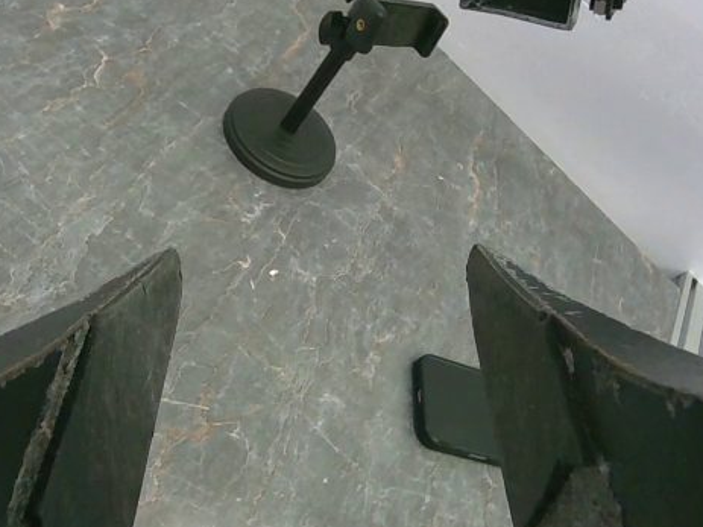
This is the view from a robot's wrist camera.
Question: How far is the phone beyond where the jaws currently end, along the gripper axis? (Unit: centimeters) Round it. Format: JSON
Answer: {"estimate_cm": 8}

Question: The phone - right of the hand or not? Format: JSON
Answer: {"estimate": true}

